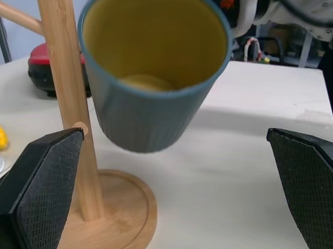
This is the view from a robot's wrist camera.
### What's the camera's distance to the spot at 47,193? Report lengths in millimeters. Roughly is fine. Format: JSON
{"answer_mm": 69}

### How far away from the viewer does the spot at 30,222 sit? Report lengths in millimeters. Roughly is fine. Format: JSON
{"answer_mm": 60}

### What's the distance to the spot at 155,222 from the camera position? Report lengths in millimeters. Roughly is fine. Format: JSON
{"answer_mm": 264}

### How far off is the spot at 125,194 from whoever took this picture? Report lengths in millimeters. Roughly is fine. Format: JSON
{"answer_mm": 289}

### what is distance between the spot at 30,222 and the spot at 125,194
Report lengths in millimeters. Roughly is fine. Format: JSON
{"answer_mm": 235}

### please estimate depth for the spot at 44,188
Report lengths in millimeters. Roughly is fine. Format: JSON
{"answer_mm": 67}

### Verify: the spot at 10,138 has smaller depth from the camera than the spot at 326,101. Format: JSON
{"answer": true}

